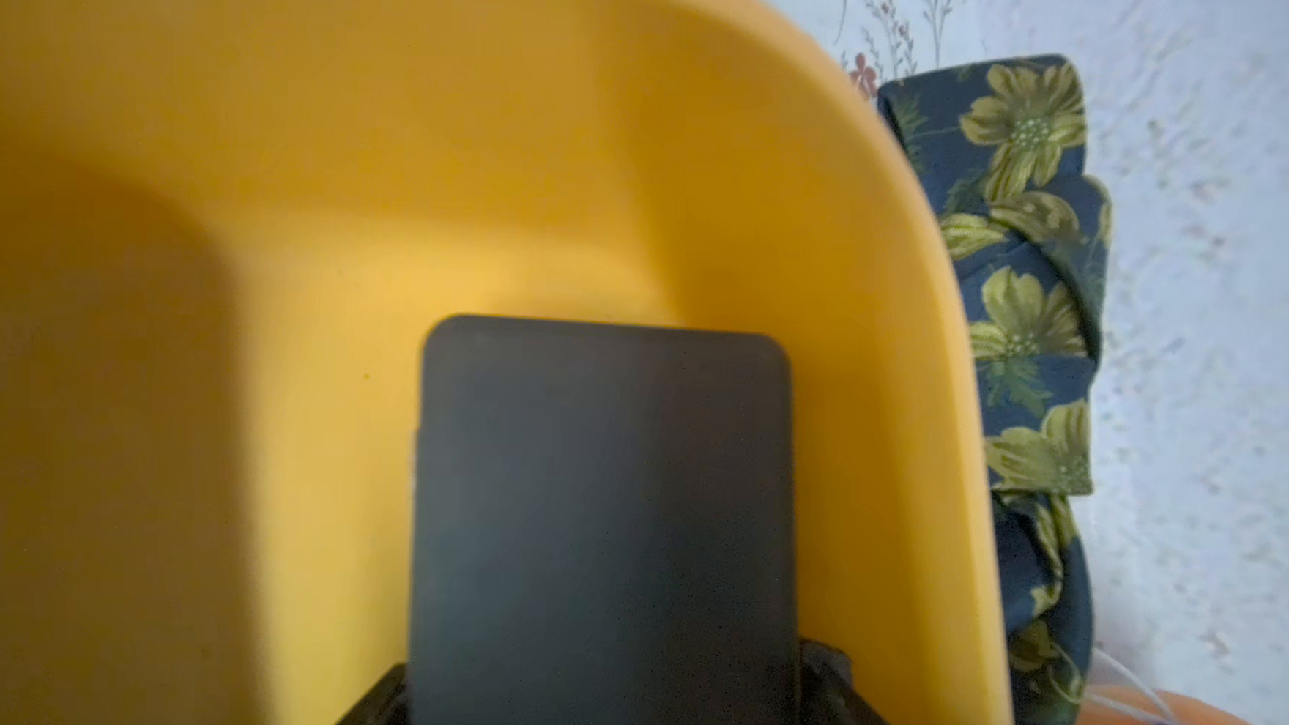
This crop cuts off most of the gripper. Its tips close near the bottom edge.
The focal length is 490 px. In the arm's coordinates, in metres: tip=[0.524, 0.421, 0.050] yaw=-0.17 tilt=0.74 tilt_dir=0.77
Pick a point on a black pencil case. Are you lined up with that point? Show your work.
Black pencil case: pixel (603, 480)
Going straight down, the gripper lands at: (613, 697)
Error right in the picture ~ -0.010 m
Error up in the picture ~ 0.039 m
Picture right, in the arm's axes = (cos(yaw), sin(yaw)) = (cos(-0.17), sin(-0.17)) = (0.986, -0.169)
Picture up, in the arm's axes = (-sin(yaw), cos(yaw)) = (0.169, 0.986)
Move = error right * picture right + error up * picture up = -0.010 * (0.986, -0.169) + 0.039 * (0.169, 0.986) = (-0.003, 0.040) m
New position = tip + move = (0.524, 0.421) + (-0.003, 0.040) = (0.521, 0.461) m
Length of the move = sqrt((-0.003)**2 + 0.040**2) = 0.040 m
Lined up (within 0.02 m)? 0.040 >= 0.02, so no
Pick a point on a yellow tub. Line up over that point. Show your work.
Yellow tub: pixel (217, 291)
Going straight down, the gripper lands at: (613, 697)
Error right in the picture ~ -0.070 m
Error up in the picture ~ 0.069 m
Picture right, in the arm's axes = (cos(yaw), sin(yaw)) = (cos(-0.17), sin(-0.17)) = (0.986, -0.169)
Picture up, in the arm's axes = (-sin(yaw), cos(yaw)) = (0.169, 0.986)
Move = error right * picture right + error up * picture up = -0.070 * (0.986, -0.169) + 0.069 * (0.169, 0.986) = (-0.057, 0.080) m
New position = tip + move = (0.524, 0.421) + (-0.057, 0.080) = (0.467, 0.501) m
Length of the move = sqrt((-0.057)**2 + 0.080**2) = 0.098 m
Lined up to begin with (within 0.02 m)? 0.098 >= 0.02, so no
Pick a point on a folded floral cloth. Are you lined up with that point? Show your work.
Folded floral cloth: pixel (1023, 291)
Going straight down, the gripper lands at: (613, 697)
Error right in the picture ~ 0.119 m
Error up in the picture ~ 0.088 m
Picture right, in the arm's axes = (cos(yaw), sin(yaw)) = (cos(-0.17), sin(-0.17)) = (0.986, -0.169)
Picture up, in the arm's axes = (-sin(yaw), cos(yaw)) = (0.169, 0.986)
Move = error right * picture right + error up * picture up = 0.119 * (0.986, -0.169) + 0.088 * (0.169, 0.986) = (0.132, 0.067) m
New position = tip + move = (0.524, 0.421) + (0.132, 0.067) = (0.656, 0.488) m
Length of the move = sqrt(0.132**2 + 0.067**2) = 0.148 m
Lined up (within 0.02 m)? 0.148 >= 0.02, so no
